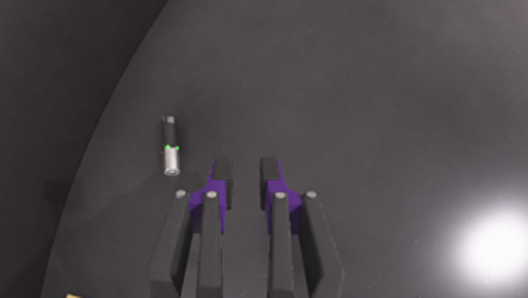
**Question:** can u tell if the battery is left or right of gripper
**Answer:** Left.

**Question:** image from the wrist: is it up or down to get on point x=209, y=44
**Answer:** Up.

**Question:** Would a 50mm advance of the TCP along its approach vector fall short of the battery? Return a boolean.
**Answer:** True

**Question:** How far should I advance the hand so its fingertips are level with point x=209, y=44?
**Answer:** 226mm.

**Question:** what is distance of point x=292, y=114 to the camera
**Answer:** 266mm.

**Question:** Compute the lateral displacement of point x=209, y=44 from the center of the fingertips.
**Answer:** 51mm left.

